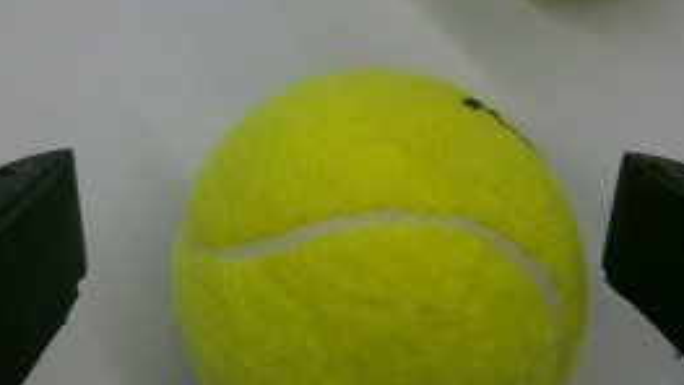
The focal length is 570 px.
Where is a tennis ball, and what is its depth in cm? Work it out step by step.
Position in the image: (378, 264)
Edges: (175, 260), (581, 260)
Apparent size = 581 - 175 = 406 px
True size ~ 5.3 cm
Depth = focal length * true size / apparent size = 570 * 5.3 / 406 = 7.4 cm
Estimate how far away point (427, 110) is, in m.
0.07
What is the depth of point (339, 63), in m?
0.15
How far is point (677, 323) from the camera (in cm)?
7.9
